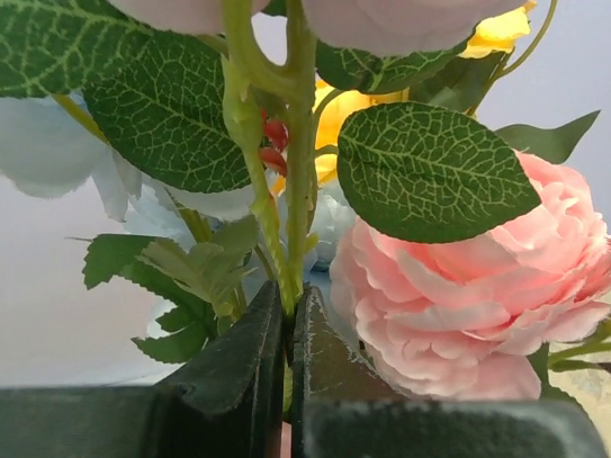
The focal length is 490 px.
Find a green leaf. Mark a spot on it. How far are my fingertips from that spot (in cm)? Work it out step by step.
Where the fingertips would meet: at (292, 296), depth ≈ 14.8 cm
Green leaf: at (434, 181), depth ≈ 10.2 cm
Forward = object depth - fingertip depth = 10.2 - 14.8 = -4.6 cm
Right of the fingertips ≈ 3.3 cm
Down from the fingertips ≈ -3.2 cm
Distance = √(forward² + right² + down²) = √((-4.6)² + 3.3² + (-3.2)²) = 6.5 cm
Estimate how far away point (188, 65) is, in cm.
10.6
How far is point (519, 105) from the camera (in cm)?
52.4
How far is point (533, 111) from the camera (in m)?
0.539
